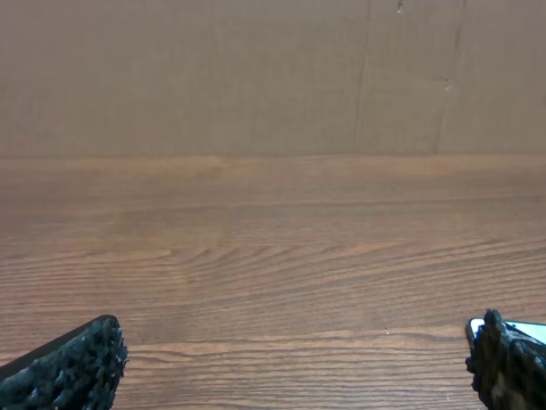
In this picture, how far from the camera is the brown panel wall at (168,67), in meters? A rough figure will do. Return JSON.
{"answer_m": 0.54}

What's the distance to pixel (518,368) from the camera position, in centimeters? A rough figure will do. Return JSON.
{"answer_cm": 8}

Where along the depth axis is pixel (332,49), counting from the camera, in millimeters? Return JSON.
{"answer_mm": 535}

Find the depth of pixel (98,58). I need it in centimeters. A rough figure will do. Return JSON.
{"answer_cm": 54}

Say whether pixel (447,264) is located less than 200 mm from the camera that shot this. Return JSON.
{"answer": false}

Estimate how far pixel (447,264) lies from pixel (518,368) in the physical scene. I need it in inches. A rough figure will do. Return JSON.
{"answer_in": 13}

